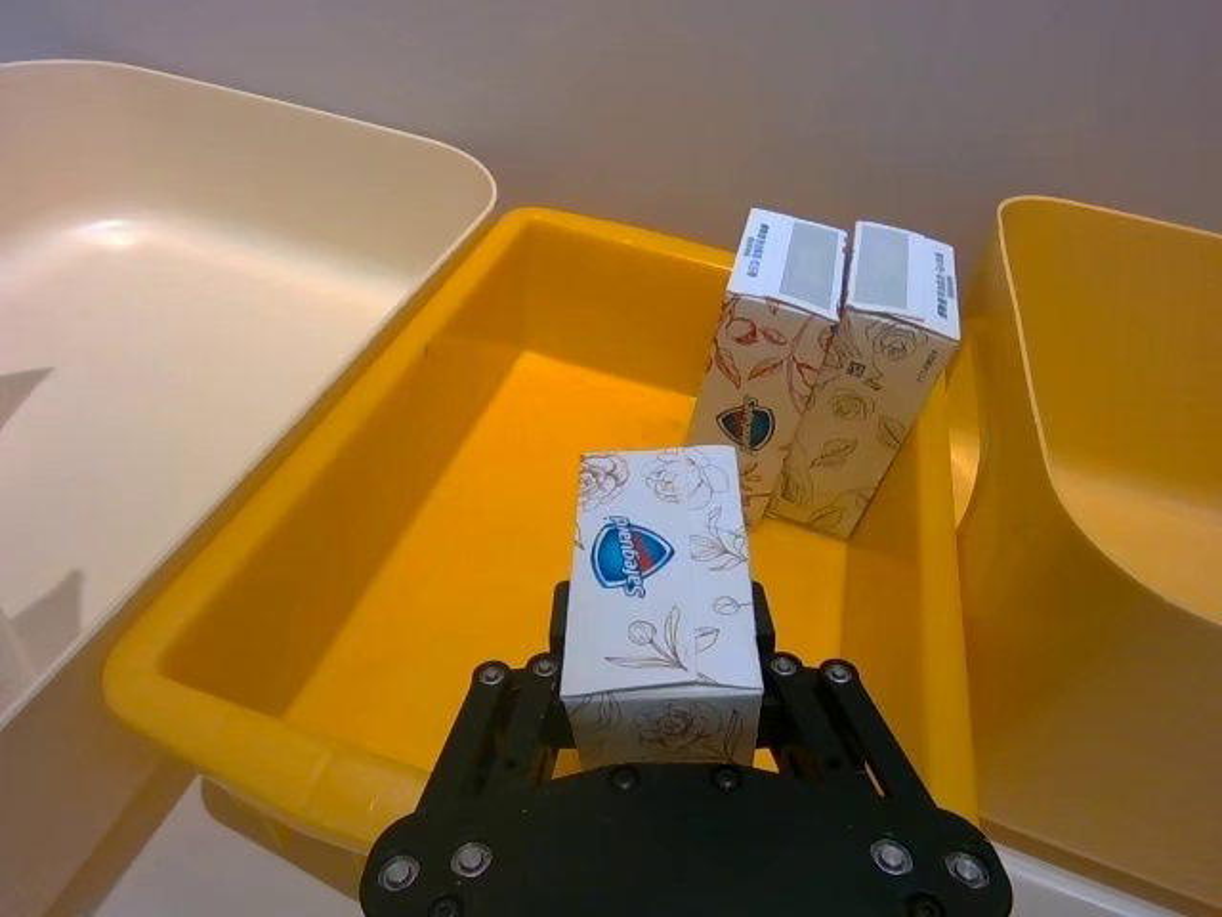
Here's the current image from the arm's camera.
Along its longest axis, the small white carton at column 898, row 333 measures 4 inches.
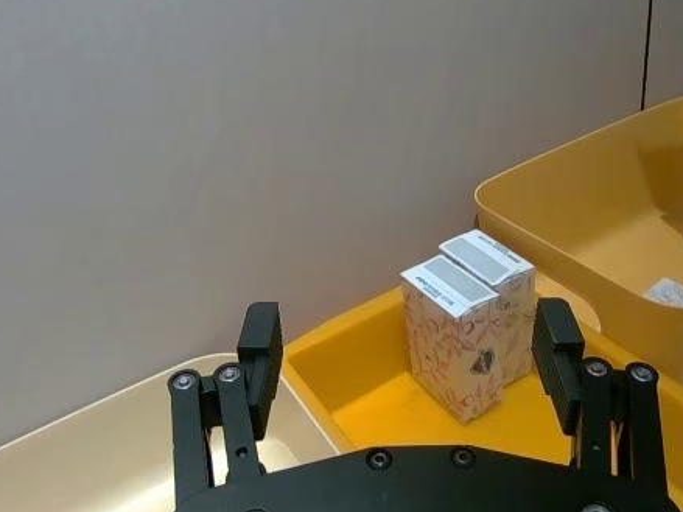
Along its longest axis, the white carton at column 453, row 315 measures 4 inches.
